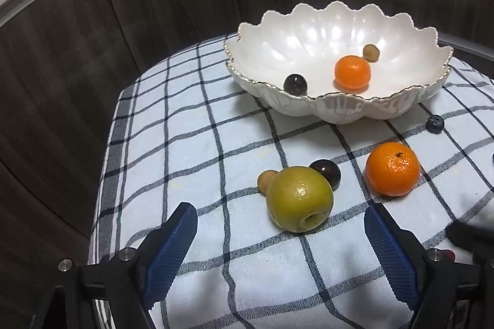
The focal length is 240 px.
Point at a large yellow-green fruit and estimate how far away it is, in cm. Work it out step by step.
Location: (299, 193)
Endpoints: (266, 199), (333, 199)
Span in the image = 333 - 266 = 67 px
Physical span ~ 4.5 cm
Depth = focal length * physical span / span in the image = 240 * 4.5 / 67 = 16.1 cm
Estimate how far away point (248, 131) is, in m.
0.263
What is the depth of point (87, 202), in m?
0.438
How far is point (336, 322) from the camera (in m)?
0.122
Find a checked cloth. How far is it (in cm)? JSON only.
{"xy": [262, 303], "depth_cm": 13.7}
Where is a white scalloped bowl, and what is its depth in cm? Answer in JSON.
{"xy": [305, 42], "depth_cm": 37.0}
